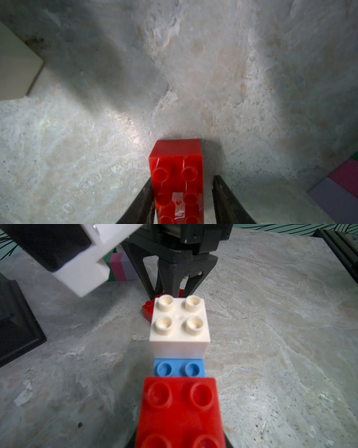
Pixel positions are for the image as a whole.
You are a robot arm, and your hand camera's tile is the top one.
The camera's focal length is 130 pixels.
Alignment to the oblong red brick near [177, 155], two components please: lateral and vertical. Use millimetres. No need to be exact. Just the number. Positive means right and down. [-4, -34]
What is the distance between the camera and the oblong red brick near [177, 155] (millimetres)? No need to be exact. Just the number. 72
